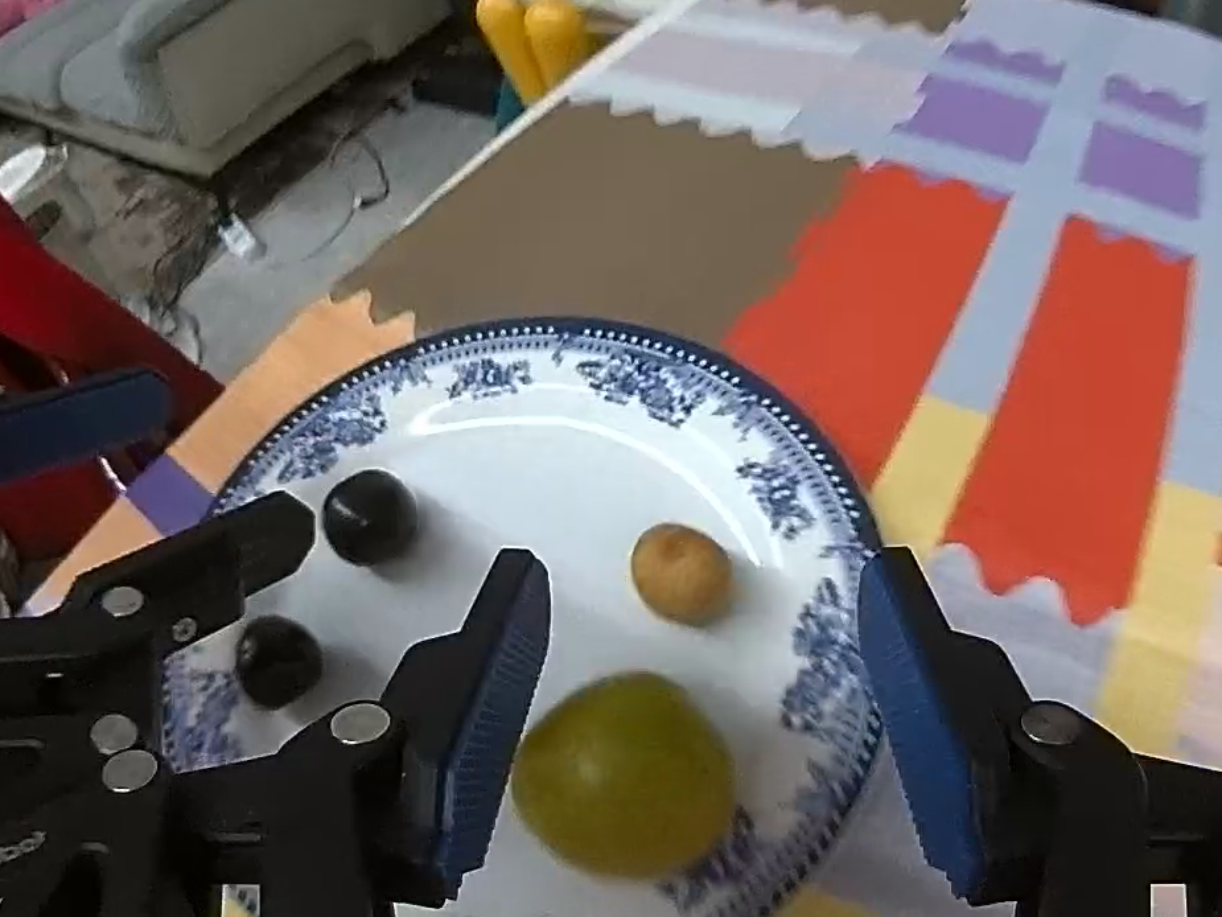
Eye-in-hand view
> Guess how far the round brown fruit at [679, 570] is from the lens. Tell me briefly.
The depth is 20.2 cm.
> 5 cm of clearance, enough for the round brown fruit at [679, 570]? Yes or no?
Yes
